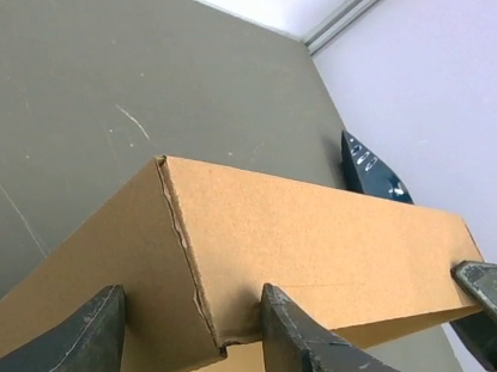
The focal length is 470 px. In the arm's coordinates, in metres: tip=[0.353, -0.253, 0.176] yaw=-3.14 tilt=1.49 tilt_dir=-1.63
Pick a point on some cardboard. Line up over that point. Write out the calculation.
Cardboard: pixel (194, 233)
Where the gripper would land: (191, 297)
Offset right in the image ≈ -0.014 m
Offset up in the image ≈ 0.009 m
Image right, in the arm's axes = (cos(yaw), sin(yaw)) = (cos(-3.14), sin(-3.14)) = (-1.000, -0.002)
Image up, in the arm's axes = (-sin(yaw), cos(yaw)) = (0.002, -1.000)
Move = offset right × image right + offset up × image up = -0.014 × (-1.000, -0.002) + 0.009 × (0.002, -1.000) = (0.014, -0.009) m
Goal = tip + move = (0.353, -0.253) + (0.014, -0.009) = (0.367, -0.262) m
Distance to move = √(0.014² + (-0.009)²) = 0.017 m
Lined up before moving (within 0.02 m)? 0.017 < 0.02, so yes
